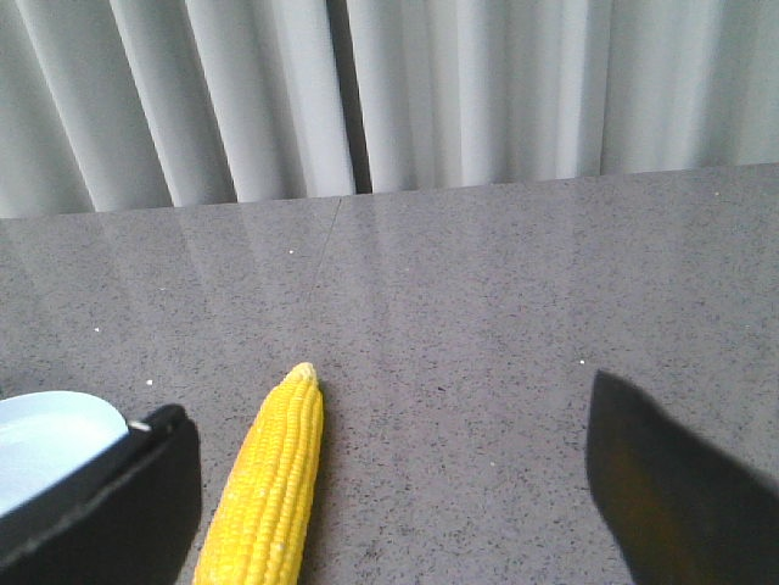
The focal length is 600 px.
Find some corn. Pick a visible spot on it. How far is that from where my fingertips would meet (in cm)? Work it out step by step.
Where the fingertips would meet: at (400, 443), depth: about 11.7 cm
Corn: at (252, 547), depth: about 29.4 cm
Forward = object depth - fingertip depth = 29.4 - 11.7 = 17.7 cm
Right of the fingertips: about -6.8 cm
Down from the fingertips: about 9.9 cm
Distance = sqrt(forward^2 + right^2 + down^2) = sqrt(17.7^2 + (-6.8)^2 + 9.9^2) = 21.4 cm
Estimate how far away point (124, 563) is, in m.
0.087
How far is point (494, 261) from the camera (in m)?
0.583
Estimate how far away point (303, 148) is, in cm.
75.5
